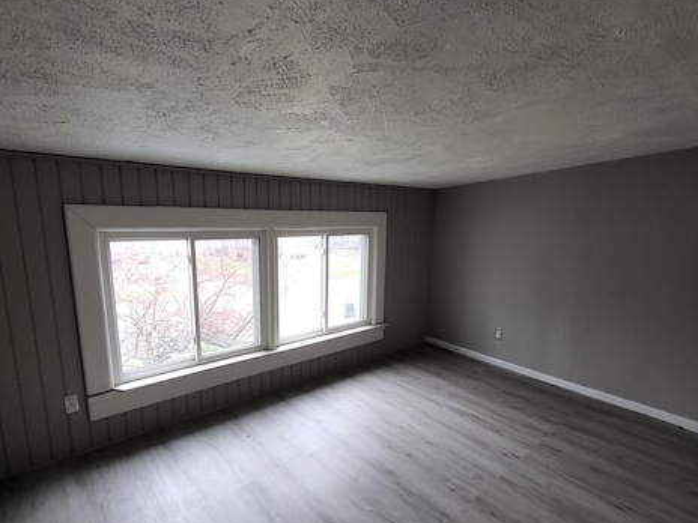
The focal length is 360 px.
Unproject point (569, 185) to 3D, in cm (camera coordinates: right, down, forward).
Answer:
(202, -68, 338)

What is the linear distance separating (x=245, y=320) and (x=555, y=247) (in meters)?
2.99

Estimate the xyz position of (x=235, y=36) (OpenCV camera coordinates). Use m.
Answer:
(-0.27, -0.53, 0.90)

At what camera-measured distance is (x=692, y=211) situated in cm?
272

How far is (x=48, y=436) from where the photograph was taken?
7.57 feet

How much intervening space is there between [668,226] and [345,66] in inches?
120

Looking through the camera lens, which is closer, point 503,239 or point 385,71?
point 385,71

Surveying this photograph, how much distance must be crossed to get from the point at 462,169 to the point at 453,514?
2472 millimetres

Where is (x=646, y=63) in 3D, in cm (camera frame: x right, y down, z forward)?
(90, -59, 114)

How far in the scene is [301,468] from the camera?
7.63 ft

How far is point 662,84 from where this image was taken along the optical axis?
4.34 ft

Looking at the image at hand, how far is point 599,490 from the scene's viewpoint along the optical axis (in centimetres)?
214

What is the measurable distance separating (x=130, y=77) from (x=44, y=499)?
2.40m

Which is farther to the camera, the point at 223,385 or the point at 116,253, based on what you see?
the point at 223,385

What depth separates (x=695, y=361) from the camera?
8.96 ft

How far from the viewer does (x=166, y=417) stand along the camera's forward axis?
2.77m

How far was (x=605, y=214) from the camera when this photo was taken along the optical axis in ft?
10.4

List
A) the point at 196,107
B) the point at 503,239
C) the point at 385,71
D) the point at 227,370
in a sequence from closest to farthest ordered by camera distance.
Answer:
the point at 385,71 → the point at 196,107 → the point at 227,370 → the point at 503,239

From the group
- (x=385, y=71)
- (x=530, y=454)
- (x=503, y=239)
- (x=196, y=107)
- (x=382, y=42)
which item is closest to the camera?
(x=382, y=42)

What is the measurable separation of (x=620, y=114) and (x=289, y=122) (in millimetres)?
1488

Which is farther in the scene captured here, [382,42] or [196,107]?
[196,107]

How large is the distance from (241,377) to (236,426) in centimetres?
43

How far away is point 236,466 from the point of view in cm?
233
